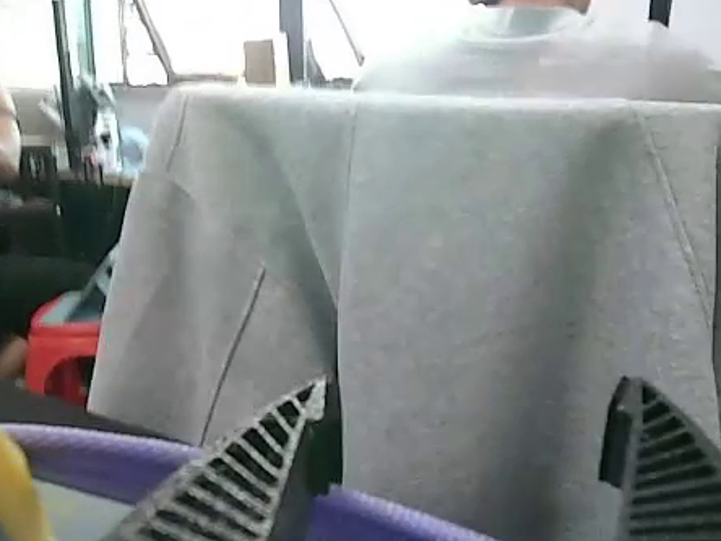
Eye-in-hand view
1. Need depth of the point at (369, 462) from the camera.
543 mm
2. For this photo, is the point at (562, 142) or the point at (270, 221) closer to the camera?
the point at (562, 142)
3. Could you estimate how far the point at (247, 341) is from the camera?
595 mm
